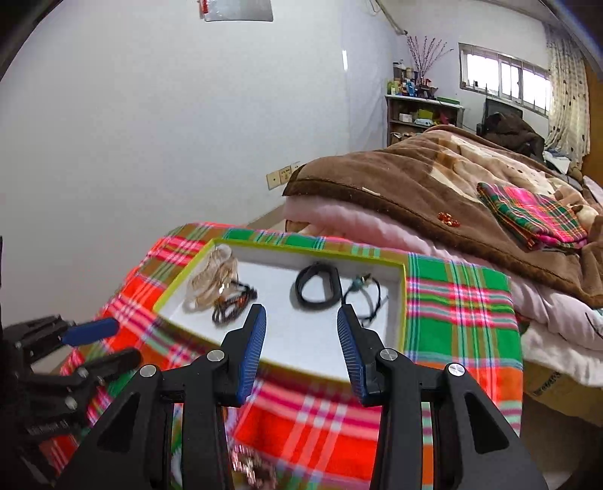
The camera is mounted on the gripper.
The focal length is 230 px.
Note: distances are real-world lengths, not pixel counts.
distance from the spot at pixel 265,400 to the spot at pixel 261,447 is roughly 0.048 m
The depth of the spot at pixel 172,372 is 0.069 m.
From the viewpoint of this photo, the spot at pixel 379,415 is 0.159 m away.
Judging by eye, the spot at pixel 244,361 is 0.078 m from the camera.
